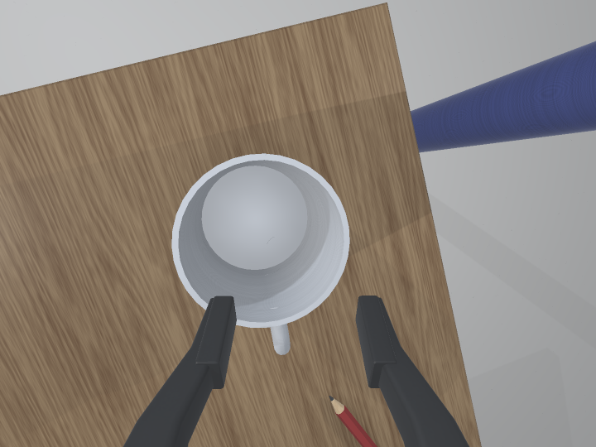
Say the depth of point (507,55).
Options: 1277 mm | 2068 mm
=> 1277 mm
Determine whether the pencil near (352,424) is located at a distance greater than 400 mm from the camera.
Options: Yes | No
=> No
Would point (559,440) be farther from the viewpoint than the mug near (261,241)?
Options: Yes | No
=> Yes
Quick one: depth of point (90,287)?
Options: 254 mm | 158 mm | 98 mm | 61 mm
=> 254 mm
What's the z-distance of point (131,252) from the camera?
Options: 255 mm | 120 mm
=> 255 mm
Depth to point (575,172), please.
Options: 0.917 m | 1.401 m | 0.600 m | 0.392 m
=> 1.401 m
